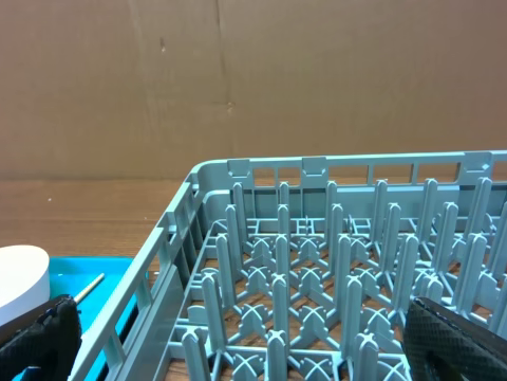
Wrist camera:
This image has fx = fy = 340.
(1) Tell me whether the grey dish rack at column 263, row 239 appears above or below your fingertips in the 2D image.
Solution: above
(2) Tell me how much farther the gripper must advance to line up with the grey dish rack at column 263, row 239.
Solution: 10.3 inches
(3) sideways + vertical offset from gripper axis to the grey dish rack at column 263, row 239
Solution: 1.0 inches right and 5.7 inches down
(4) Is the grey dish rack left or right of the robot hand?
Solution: right
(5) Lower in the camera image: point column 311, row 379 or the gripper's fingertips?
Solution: point column 311, row 379
